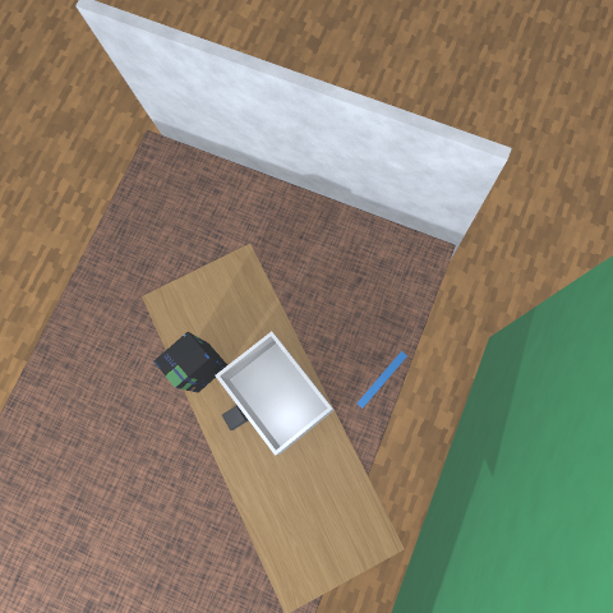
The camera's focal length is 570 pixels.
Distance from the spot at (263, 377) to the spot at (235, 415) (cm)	9.1
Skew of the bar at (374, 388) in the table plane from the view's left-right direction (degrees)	48
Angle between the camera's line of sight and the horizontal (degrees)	77
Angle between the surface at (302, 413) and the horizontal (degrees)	0
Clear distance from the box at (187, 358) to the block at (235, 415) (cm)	6.7
